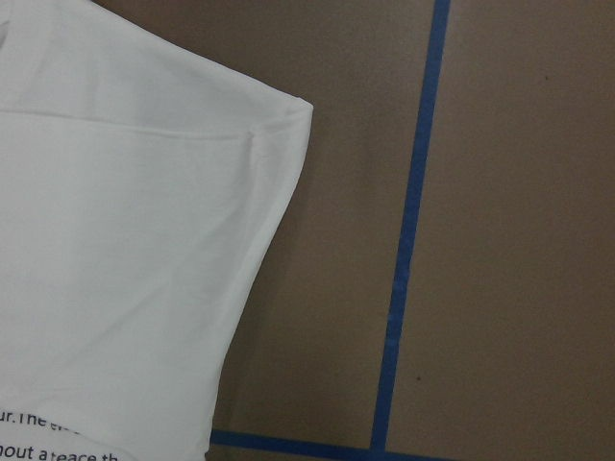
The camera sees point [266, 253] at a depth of 29 centimeters.
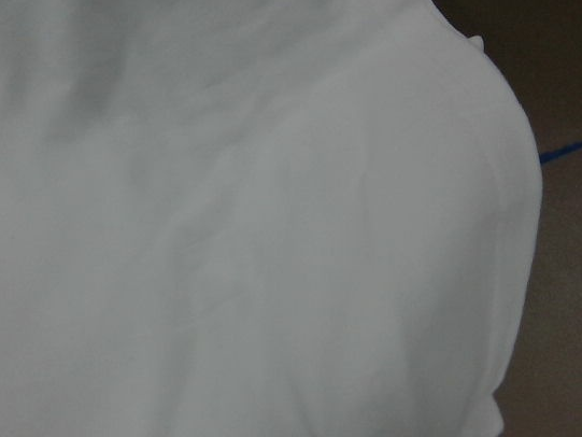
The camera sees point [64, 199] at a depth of 31 centimeters.
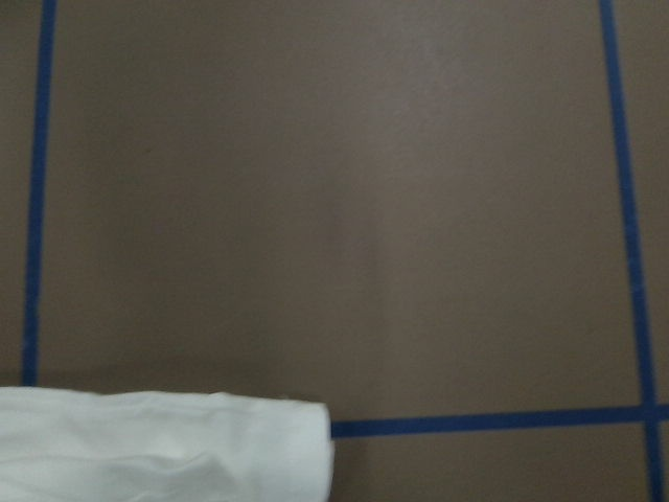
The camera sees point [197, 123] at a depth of 33 centimeters.
